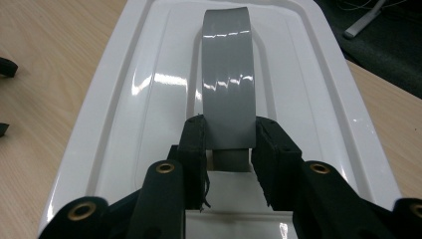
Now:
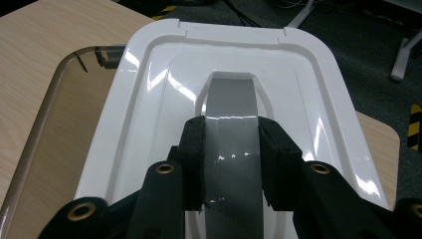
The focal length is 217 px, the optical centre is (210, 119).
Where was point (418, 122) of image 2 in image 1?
out of view
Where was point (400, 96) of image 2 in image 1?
out of view
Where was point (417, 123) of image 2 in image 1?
out of view
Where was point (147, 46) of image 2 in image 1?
out of view
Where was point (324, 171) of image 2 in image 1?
on the gripper
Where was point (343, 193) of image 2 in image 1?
on the gripper
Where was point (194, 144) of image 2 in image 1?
on the gripper
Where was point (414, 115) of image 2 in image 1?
out of view
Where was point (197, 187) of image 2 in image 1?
on the gripper
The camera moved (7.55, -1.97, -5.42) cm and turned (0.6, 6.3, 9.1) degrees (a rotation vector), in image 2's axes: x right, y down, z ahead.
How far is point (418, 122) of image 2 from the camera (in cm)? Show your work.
Match in image 1: out of view, so can't triangulate
Depth ~ 120.1 cm
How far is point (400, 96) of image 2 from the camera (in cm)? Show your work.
Match in image 1: out of view, so can't triangulate
Depth ~ 130.1 cm
